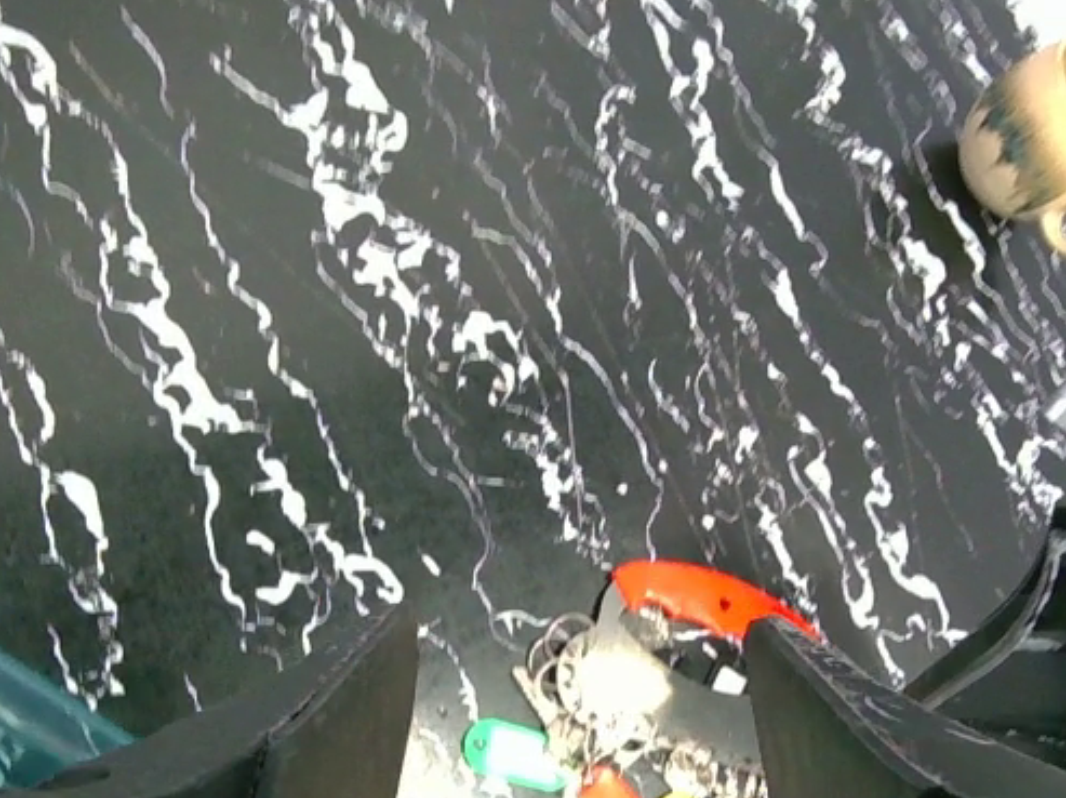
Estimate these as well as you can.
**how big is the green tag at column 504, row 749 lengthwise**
41 mm

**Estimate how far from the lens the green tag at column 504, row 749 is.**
353 mm

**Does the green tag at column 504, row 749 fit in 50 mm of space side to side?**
yes

